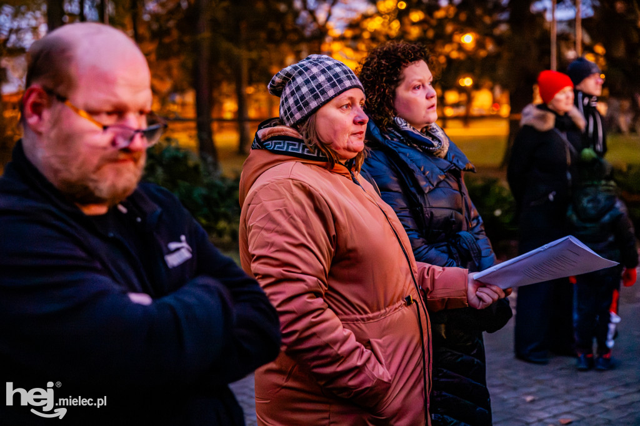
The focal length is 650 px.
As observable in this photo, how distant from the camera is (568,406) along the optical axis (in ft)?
16.1

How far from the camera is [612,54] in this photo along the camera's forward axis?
15.8m

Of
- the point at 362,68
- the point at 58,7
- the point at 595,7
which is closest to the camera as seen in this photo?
the point at 362,68

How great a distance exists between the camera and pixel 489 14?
1631cm

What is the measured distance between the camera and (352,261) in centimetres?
242

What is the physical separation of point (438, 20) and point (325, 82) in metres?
14.5

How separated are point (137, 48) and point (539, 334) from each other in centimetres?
522

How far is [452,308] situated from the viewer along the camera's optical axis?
9.60 feet

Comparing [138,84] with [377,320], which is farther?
[377,320]

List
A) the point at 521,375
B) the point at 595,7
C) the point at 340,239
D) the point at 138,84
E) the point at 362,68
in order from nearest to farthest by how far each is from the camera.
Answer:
the point at 138,84, the point at 340,239, the point at 362,68, the point at 521,375, the point at 595,7

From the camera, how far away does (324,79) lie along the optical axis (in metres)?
2.61

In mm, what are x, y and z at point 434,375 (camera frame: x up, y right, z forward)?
(-733, 514, 2928)

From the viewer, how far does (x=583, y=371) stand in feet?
18.6

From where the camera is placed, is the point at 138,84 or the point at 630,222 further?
the point at 630,222

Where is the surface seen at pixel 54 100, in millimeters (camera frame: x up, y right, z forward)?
(241, -569, 1392)

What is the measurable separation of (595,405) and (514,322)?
7.45 ft

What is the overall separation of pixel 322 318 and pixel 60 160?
1.14 metres

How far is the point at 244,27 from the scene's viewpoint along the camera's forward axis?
66.0 feet

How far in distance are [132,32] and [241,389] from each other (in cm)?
1131

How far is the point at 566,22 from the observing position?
53.4 ft

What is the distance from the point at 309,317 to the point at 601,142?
483cm

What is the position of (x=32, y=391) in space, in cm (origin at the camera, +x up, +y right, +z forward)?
(-37, -60, 135)

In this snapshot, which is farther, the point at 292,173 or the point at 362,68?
the point at 362,68
